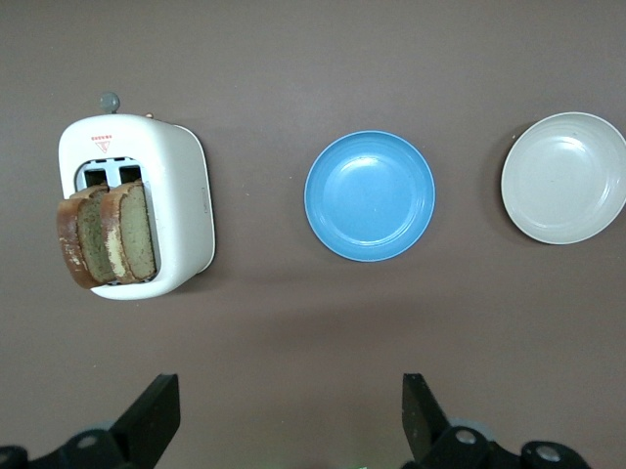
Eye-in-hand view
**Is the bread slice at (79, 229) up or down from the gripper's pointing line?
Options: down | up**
up

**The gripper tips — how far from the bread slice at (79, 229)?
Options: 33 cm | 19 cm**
33 cm

